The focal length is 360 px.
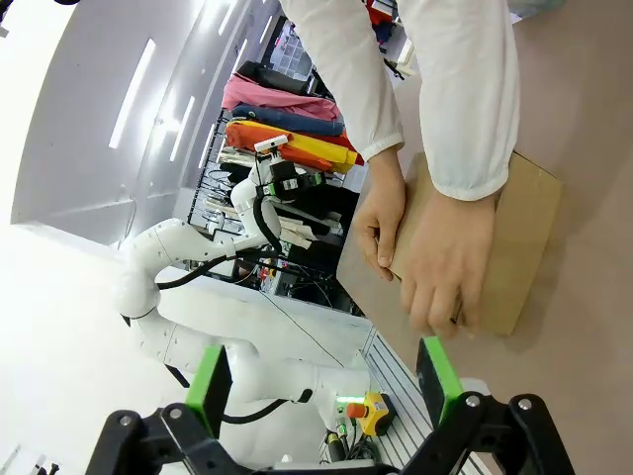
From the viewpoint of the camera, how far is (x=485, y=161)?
277 millimetres

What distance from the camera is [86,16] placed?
1.739 metres

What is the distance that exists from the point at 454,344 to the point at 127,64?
11.000ft

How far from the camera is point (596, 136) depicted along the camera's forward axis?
0.280m

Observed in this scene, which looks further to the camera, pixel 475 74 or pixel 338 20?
pixel 338 20

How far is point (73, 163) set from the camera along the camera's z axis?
2.343 m

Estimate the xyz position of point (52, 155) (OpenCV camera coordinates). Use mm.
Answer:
(-1895, -633, 2020)

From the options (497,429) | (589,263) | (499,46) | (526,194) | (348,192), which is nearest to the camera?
(497,429)

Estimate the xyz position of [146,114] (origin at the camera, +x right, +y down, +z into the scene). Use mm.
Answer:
(-1903, -1449, 3515)

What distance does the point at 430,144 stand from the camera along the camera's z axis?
296mm

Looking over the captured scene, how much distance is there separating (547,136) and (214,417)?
1.449ft

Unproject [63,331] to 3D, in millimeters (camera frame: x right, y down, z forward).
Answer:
(-1419, 485, 1613)

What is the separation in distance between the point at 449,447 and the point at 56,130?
279.8cm

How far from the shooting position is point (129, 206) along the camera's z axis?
388.8cm

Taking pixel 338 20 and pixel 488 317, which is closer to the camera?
pixel 488 317

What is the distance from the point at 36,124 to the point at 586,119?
262.0cm

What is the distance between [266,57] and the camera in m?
8.231

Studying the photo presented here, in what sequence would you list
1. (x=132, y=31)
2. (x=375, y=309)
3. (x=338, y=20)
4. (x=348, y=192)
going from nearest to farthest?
(x=338, y=20) → (x=375, y=309) → (x=348, y=192) → (x=132, y=31)

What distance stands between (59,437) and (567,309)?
8.268ft

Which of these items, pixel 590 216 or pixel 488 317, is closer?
pixel 590 216

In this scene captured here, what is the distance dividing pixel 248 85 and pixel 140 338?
5.570 ft

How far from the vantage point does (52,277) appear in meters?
1.610

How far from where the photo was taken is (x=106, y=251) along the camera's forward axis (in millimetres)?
1815
